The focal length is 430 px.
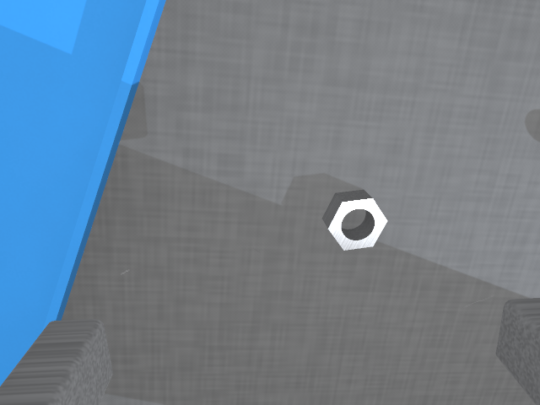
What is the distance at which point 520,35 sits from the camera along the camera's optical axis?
0.15 meters

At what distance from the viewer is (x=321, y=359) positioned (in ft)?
0.61

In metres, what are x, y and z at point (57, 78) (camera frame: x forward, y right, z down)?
(0.134, -0.066, -0.039)

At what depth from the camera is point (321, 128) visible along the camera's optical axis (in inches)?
5.97

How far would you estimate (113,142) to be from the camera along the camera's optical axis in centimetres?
13.3

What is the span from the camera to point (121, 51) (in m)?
0.13

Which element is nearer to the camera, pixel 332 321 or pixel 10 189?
pixel 10 189

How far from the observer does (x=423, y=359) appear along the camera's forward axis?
0.19 metres

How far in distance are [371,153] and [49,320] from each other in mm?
130

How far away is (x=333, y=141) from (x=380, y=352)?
0.10 m

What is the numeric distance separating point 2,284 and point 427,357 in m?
0.18

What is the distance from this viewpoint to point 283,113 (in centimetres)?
14.8

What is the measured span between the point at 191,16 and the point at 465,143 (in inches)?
4.22

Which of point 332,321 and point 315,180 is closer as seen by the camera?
point 315,180

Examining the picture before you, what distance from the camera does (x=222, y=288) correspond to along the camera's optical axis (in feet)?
0.56

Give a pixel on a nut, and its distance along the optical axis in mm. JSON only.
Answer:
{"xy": [363, 230], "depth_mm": 162}

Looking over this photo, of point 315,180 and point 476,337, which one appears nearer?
point 315,180

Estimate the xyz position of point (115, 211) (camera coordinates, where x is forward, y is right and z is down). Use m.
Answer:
(0.154, -0.056, 0.003)
